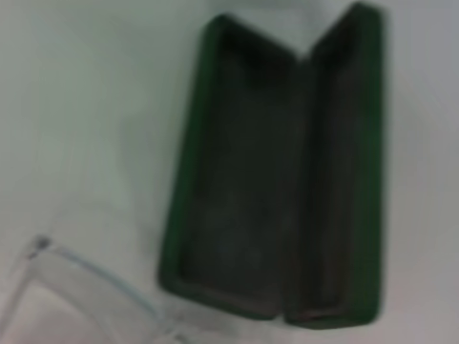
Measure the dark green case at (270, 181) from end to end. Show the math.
True span: about 15.9 cm
Opposite edges: (269, 319), (273, 42)
Span in the image = sqrt((273 - 269)^2 + (319 - 42)^2) = 277 px
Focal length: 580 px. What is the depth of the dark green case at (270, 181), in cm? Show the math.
Distance = focal length * true span / span in the image = 580 * 15.9 / 277 = 33.3 cm
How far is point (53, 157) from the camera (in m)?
0.270
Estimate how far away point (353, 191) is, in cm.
26.7
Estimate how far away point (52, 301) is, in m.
0.252
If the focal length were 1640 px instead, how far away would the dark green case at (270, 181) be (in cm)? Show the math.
Distance = focal length * true span / span in the image = 1640 * 15.9 / 277 = 94.1 cm
